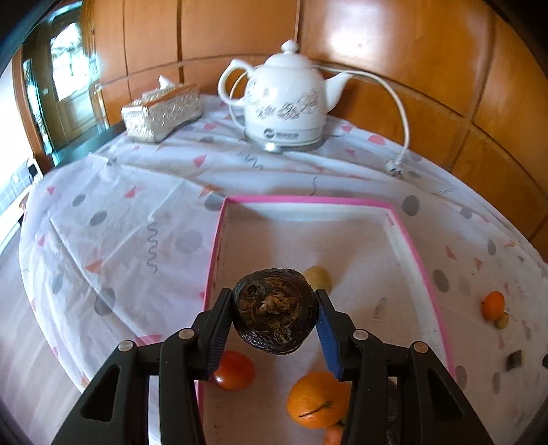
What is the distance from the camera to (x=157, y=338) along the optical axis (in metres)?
0.138

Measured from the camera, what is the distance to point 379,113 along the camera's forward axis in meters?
0.336

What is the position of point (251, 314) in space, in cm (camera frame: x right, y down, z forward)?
(-1.0, 3.6, 9.5)

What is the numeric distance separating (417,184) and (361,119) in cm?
17.9

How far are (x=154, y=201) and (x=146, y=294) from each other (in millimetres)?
135

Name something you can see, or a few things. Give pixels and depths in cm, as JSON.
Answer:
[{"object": "pink-rimmed tray", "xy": [416, 260], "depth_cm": 16.7}, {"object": "dark brown round fruit", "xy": [274, 310], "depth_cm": 9.3}]

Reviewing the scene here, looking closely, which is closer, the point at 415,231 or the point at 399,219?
the point at 399,219

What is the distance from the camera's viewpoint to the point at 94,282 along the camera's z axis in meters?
0.160

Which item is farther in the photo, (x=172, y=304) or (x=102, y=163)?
(x=102, y=163)

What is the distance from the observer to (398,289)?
175 mm

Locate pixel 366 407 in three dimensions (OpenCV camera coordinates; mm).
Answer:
(26, 47, 40)

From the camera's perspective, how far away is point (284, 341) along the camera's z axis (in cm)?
9.1

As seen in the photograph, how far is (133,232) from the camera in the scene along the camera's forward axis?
209 millimetres

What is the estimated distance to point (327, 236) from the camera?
213 millimetres

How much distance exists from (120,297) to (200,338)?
14.4 centimetres

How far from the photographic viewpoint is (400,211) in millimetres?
249

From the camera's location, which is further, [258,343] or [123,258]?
[123,258]

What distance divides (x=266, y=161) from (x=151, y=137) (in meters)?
0.271
